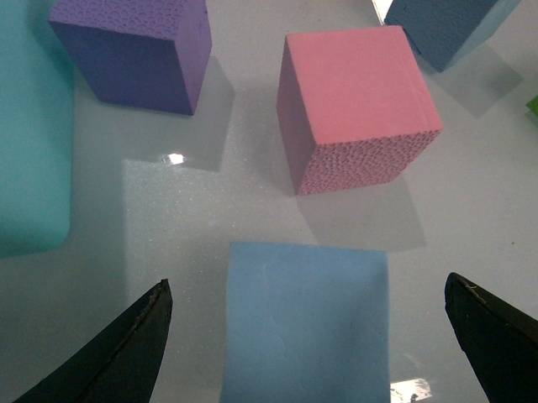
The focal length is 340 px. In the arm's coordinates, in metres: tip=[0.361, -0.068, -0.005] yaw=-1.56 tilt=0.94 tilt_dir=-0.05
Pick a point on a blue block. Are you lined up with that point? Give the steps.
Blue block: pixel (306, 323)
Going straight down, the gripper lands at: (290, 285)
Gap right in the picture ≈ 0.005 m
Gap up in the picture ≈ -0.012 m
Picture right, in the arm's axes = (cos(yaw), sin(yaw)) = (cos(-1.56), sin(-1.56)) = (0.011, -1.000)
Picture up, in the arm's axes = (-sin(yaw), cos(yaw)) = (1.000, 0.011)
Move = gap right · picture right + gap up · picture up = 0.005 · (0.011, -1.000) + (-0.012) · (1.000, 0.011) = (-0.012, -0.005) m
Goal = tip + move = (0.361, -0.068) + (-0.012, -0.005) = (0.349, -0.073) m
Length of the move = √((-0.012)² + (-0.005)²) = 0.013 m
Lined up (within 0.02 m)? 0.013 < 0.02, so yes
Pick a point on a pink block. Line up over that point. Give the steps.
Pink block: pixel (357, 101)
Going straight down, the gripper lands at: (290, 285)
Gap right in the picture ≈ 0.030 m
Gap up in the picture ≈ 0.079 m
Picture right, in the arm's axes = (cos(yaw), sin(yaw)) = (cos(-1.56), sin(-1.56)) = (0.011, -1.000)
Picture up, in the arm's axes = (-sin(yaw), cos(yaw)) = (1.000, 0.011)
Move = gap right · picture right + gap up · picture up = 0.030 · (0.011, -1.000) + 0.079 · (1.000, 0.011) = (0.079, -0.029) m
Goal = tip + move = (0.361, -0.068) + (0.079, -0.029) = (0.440, -0.097) m
Length of the move = √(0.079² + (-0.029)²) = 0.084 m
Already lined up (within 0.02 m)? 0.084 ≥ 0.02, so no
